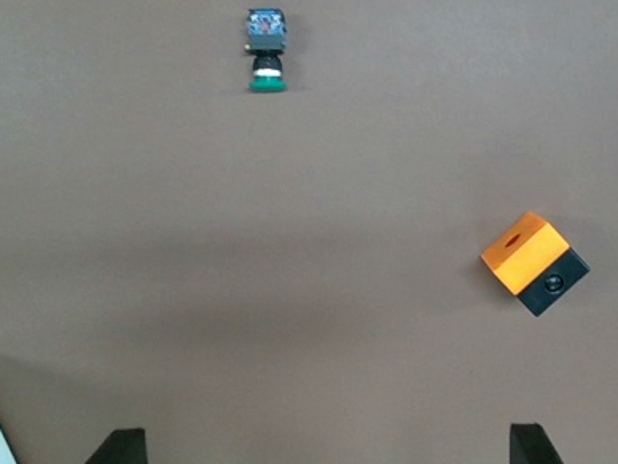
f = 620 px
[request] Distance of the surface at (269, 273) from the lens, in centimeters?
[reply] 68.0 centimeters.
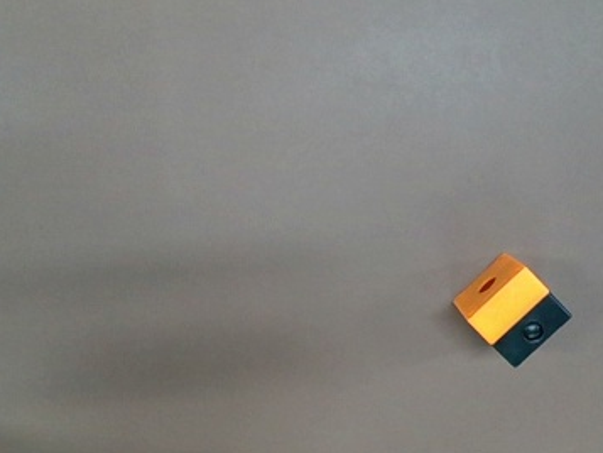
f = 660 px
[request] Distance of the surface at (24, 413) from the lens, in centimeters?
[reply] 68.8 centimeters.
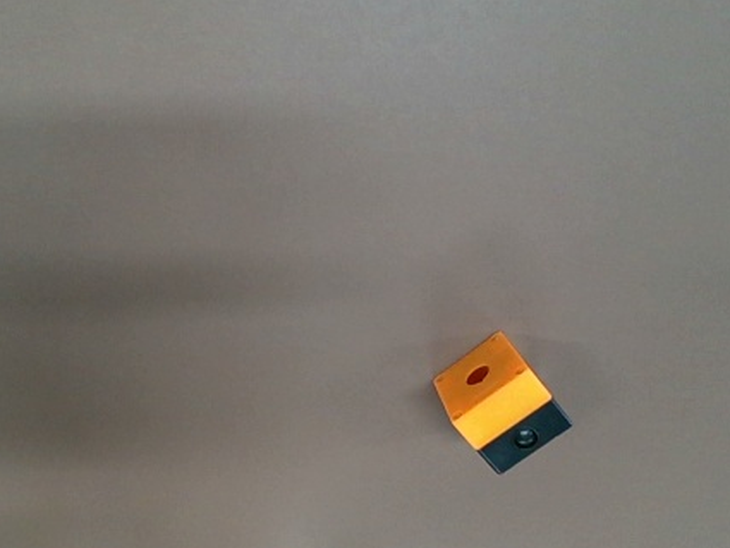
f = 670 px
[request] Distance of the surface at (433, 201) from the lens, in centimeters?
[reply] 52.7 centimeters.
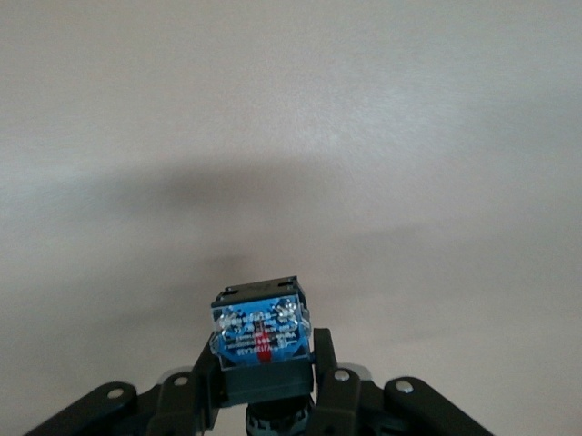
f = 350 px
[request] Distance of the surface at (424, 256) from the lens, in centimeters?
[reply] 22.2 centimeters.
